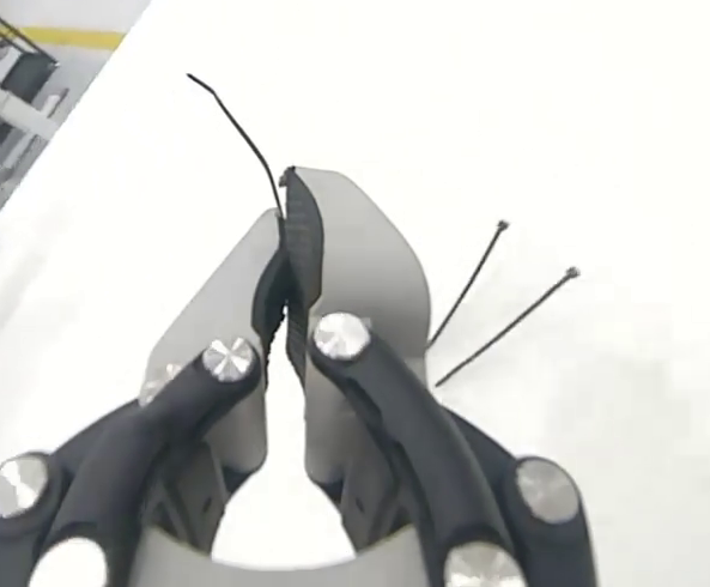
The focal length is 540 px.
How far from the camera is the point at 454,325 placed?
0.312 meters

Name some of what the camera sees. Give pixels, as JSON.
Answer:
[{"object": "thin black zip tie", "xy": [238, 121]}]

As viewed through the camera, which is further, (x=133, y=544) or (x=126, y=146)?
(x=126, y=146)

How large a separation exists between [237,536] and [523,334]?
0.663ft

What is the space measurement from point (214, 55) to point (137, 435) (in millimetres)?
549

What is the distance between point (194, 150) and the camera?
0.492 m

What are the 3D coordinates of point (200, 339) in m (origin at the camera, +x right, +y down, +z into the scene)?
(-0.027, 0.007, 0.092)

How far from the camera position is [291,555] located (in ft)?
1.024

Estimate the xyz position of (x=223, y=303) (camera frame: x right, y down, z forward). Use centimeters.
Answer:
(-2.5, 0.1, 10.0)

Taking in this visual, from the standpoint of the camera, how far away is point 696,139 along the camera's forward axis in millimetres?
276

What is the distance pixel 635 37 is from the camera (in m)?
0.309

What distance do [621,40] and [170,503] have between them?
35.4cm

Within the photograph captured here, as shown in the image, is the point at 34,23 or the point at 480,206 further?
the point at 34,23

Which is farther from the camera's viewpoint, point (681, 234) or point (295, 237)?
point (681, 234)

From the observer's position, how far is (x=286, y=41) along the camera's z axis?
1.571 feet

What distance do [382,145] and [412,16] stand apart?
0.123 meters

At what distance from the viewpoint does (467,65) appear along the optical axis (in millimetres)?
366

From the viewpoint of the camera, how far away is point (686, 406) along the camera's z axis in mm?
248
